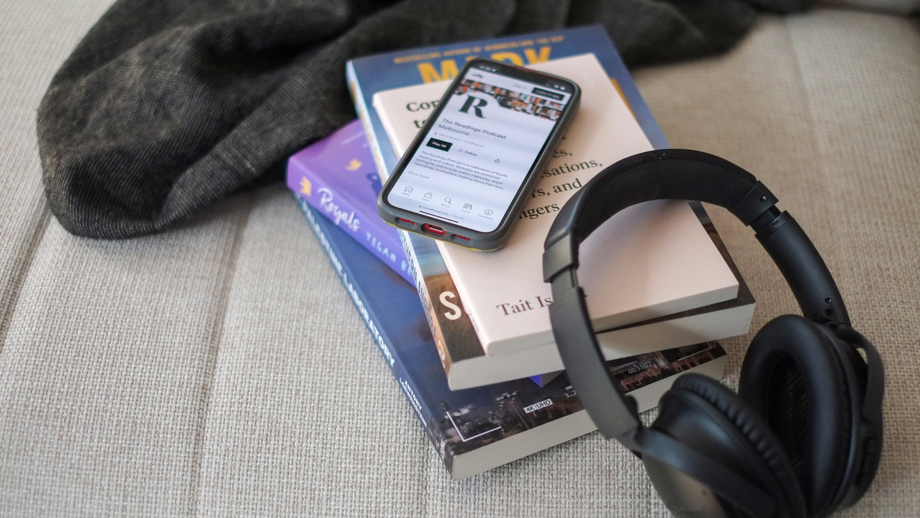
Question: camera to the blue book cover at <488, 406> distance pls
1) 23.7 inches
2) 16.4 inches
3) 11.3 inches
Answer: 2

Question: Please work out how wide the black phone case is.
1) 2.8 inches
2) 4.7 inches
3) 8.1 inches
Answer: 1

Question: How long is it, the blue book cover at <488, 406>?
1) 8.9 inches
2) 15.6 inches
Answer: 1

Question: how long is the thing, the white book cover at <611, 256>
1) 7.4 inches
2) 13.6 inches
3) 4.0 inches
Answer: 1

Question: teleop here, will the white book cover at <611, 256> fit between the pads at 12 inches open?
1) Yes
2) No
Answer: 1

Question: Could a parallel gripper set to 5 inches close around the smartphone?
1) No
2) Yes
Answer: 2

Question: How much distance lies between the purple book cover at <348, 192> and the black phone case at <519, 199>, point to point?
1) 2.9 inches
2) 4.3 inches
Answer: 2

